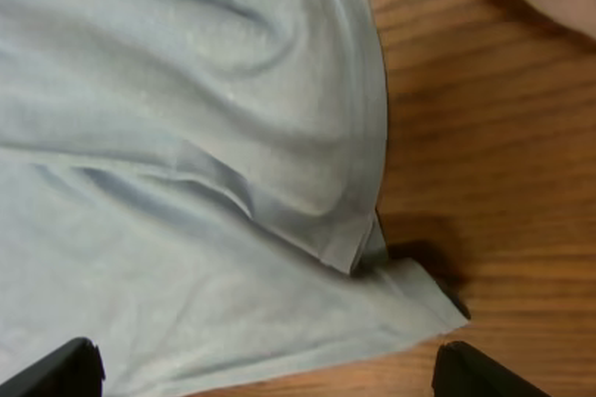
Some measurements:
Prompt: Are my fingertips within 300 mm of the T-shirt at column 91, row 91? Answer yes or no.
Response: Yes

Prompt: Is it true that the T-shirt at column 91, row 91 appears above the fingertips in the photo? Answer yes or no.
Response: Yes

